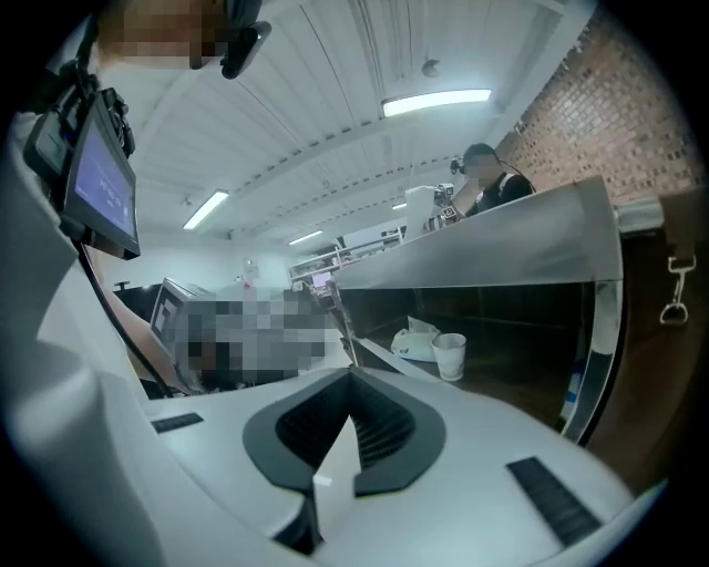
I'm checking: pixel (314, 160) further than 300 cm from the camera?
no
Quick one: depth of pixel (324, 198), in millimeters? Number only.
3224
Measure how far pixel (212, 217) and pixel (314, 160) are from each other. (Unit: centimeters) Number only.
215.1
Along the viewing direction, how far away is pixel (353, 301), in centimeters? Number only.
72.2
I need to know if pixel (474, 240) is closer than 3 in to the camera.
no
